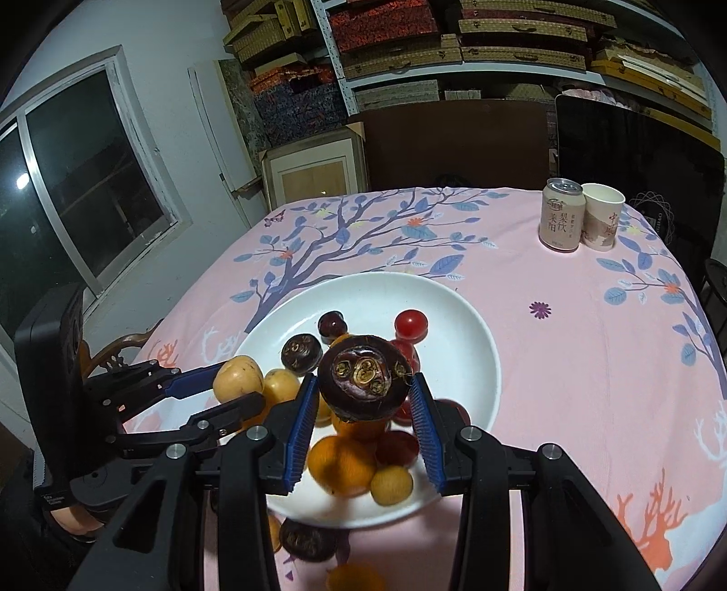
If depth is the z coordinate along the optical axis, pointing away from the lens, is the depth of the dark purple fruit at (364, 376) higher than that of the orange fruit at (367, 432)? no
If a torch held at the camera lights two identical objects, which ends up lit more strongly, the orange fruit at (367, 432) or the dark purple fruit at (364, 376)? the dark purple fruit
